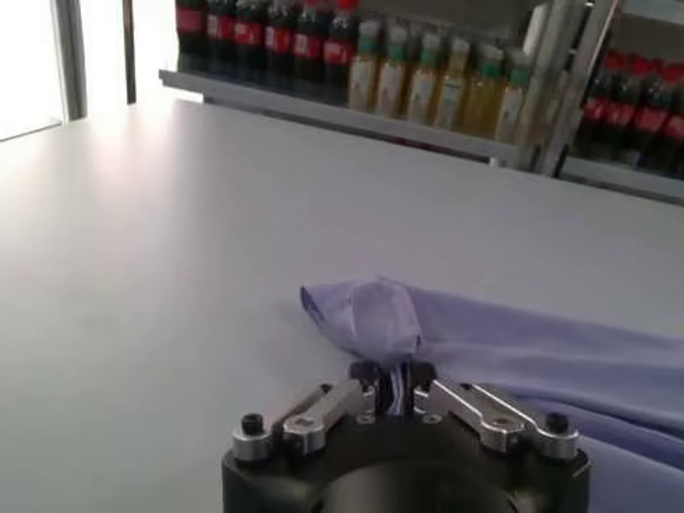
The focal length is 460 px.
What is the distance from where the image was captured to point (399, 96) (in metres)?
1.107

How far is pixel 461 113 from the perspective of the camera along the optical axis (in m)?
1.115

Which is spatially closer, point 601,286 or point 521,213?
point 601,286

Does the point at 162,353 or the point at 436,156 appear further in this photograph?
the point at 436,156

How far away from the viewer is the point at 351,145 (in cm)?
58.5

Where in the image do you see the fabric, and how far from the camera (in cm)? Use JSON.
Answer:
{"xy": [584, 370], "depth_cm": 26.9}

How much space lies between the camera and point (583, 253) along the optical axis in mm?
424

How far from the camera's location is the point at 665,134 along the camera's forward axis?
1.069m

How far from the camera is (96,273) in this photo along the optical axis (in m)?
0.275

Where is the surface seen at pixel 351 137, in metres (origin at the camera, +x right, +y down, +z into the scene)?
(0.014, -0.158, 0.616)

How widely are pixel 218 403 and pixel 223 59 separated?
3.577ft

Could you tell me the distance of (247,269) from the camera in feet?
1.003

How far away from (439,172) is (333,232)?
0.789ft

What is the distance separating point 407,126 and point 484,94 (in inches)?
7.68

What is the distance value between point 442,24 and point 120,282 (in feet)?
4.329

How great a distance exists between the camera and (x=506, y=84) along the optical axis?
3.522ft

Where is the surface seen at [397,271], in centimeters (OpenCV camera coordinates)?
(4.1, 1.1, 33.4)

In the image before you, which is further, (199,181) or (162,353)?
(199,181)
